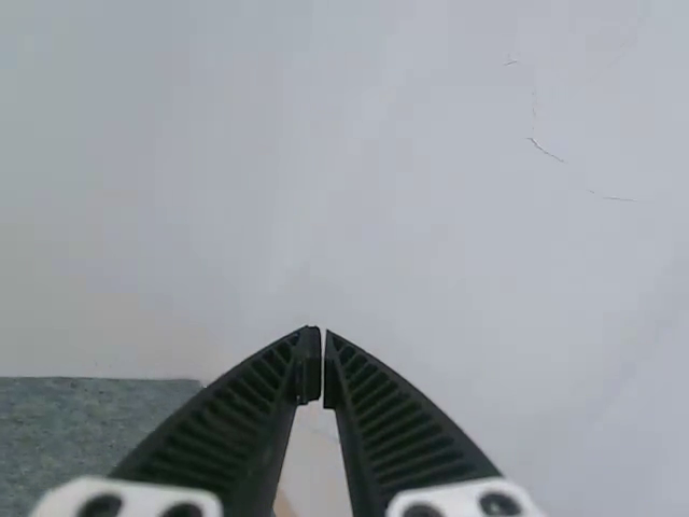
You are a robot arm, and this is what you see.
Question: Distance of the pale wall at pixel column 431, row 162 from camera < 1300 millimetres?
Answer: yes

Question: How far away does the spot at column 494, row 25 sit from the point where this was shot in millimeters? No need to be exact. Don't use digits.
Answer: four hundred fifty-nine millimetres

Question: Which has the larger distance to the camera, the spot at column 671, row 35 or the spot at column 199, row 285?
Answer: the spot at column 199, row 285

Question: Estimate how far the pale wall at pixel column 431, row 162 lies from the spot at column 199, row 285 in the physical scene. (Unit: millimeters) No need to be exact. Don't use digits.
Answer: three hundred twenty-four millimetres

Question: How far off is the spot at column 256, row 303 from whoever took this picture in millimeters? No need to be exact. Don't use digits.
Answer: six hundred fifty-five millimetres

